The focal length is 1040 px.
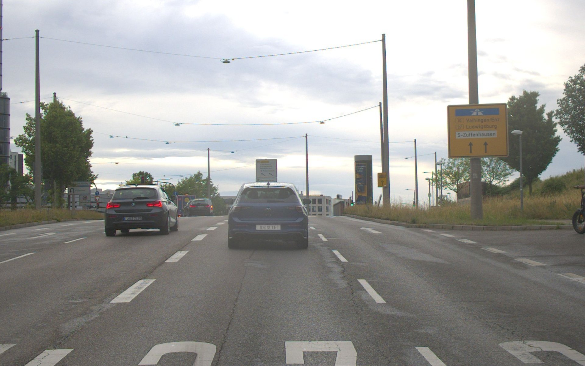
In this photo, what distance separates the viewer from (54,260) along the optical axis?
20240 millimetres

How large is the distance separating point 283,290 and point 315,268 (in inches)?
138

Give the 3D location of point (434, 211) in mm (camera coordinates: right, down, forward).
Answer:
(5257, 1173, 37994)

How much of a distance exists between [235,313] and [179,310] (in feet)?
2.31

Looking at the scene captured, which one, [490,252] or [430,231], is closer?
[490,252]

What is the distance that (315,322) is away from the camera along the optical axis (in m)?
11.2

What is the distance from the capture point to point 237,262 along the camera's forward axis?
19.1 meters

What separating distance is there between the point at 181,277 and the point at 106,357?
23.8ft

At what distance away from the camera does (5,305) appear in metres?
12.8

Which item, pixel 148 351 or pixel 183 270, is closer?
pixel 148 351

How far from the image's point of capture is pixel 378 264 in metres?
18.4

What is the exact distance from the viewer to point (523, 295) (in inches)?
542

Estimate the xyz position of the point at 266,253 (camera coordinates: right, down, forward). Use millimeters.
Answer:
(-492, 1519, 21594)

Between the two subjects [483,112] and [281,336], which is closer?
[281,336]

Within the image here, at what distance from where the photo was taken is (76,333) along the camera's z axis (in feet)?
34.2

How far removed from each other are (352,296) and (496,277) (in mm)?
3565

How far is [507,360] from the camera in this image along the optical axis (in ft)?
29.1

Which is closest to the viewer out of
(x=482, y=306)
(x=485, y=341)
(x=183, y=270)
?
(x=485, y=341)

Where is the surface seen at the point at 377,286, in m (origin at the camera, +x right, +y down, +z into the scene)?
(1.23, 1.51, 14.85)

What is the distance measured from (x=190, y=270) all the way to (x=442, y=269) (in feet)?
13.9

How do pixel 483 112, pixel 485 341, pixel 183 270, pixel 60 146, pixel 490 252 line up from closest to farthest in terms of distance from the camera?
pixel 485 341 < pixel 183 270 < pixel 490 252 < pixel 483 112 < pixel 60 146

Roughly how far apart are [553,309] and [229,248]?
11367 millimetres

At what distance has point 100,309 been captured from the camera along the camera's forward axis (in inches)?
484
